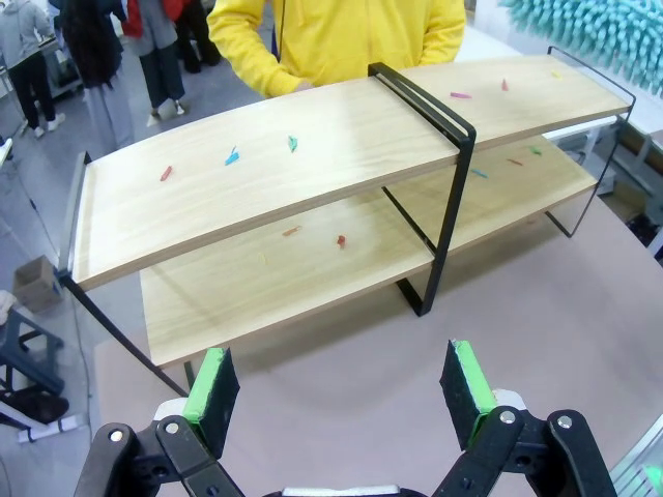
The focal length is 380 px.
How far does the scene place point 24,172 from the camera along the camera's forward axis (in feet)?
8.226

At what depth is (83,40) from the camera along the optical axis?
5.066ft

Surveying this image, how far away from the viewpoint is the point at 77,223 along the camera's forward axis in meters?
0.328

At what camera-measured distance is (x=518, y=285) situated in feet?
2.129

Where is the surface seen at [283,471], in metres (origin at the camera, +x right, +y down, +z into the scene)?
(-0.069, 0.315, 0.479)

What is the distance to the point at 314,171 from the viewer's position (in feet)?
1.155

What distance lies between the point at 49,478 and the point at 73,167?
226.4 centimetres

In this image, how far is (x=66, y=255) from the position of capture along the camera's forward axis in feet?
0.937

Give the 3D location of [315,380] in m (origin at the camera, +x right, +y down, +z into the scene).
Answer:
(-0.025, 0.198, 0.566)

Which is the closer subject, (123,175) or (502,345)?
(123,175)

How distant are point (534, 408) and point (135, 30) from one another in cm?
279.7

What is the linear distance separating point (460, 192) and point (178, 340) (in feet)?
1.272

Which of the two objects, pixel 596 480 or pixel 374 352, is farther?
pixel 374 352

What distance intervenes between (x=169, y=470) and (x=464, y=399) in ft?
0.298

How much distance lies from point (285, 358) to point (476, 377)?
515 mm

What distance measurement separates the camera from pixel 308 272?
0.501 metres

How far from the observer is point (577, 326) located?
0.584 meters

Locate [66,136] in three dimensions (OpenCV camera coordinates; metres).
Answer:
(-2.464, -1.099, 2.771)

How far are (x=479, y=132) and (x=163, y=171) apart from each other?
1.145ft

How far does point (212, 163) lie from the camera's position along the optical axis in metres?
0.372

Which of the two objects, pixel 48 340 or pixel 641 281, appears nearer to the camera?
pixel 641 281

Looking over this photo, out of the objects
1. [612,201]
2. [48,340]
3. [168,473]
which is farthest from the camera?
[612,201]

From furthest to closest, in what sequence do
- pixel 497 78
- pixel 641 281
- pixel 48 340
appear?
pixel 48 340, pixel 641 281, pixel 497 78
